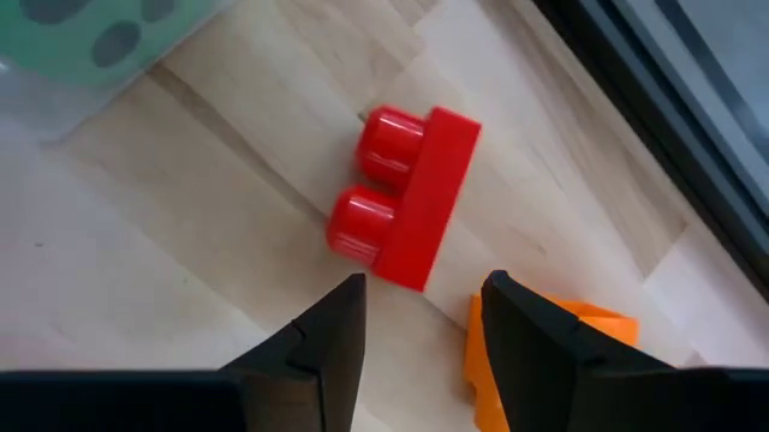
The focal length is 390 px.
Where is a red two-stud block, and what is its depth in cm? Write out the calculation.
Location: (415, 150)
Opposite edges: (372, 268), (425, 119)
Span in pixels = √((425 - 372)² + (268 - 119)²) = 158 px
Actual span ≈ 5.6 cm
Depth = focal length · actual span / span in pixels = 390 · 5.6 / 158 = 13.8 cm
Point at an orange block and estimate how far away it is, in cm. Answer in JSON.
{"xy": [476, 367], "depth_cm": 16.5}
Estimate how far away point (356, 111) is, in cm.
15.9
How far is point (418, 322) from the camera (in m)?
0.170
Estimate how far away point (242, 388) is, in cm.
3.5
